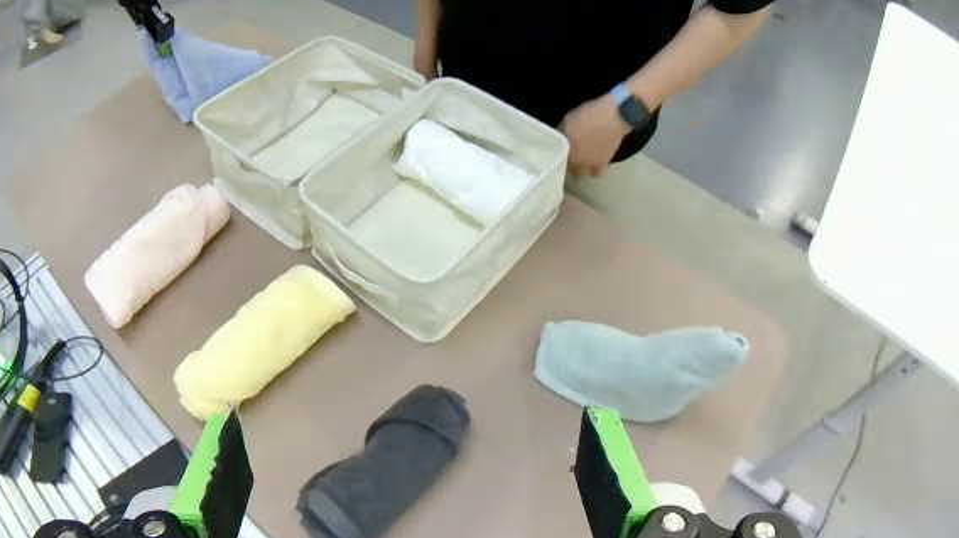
<question>Trimming one side off the image so that the pink towel at (161, 245) stays in, which side goes, the left or right?</question>
<answer>right</answer>
<question>To set a cup down as far from the yellow roll at (277, 326) as possible, which side of the image should it go on, right or left?</question>
<answer>right</answer>
<question>I want a half-size crop that includes the yellow roll at (277, 326). Which half do I discard, right or left?</question>
<answer>right</answer>
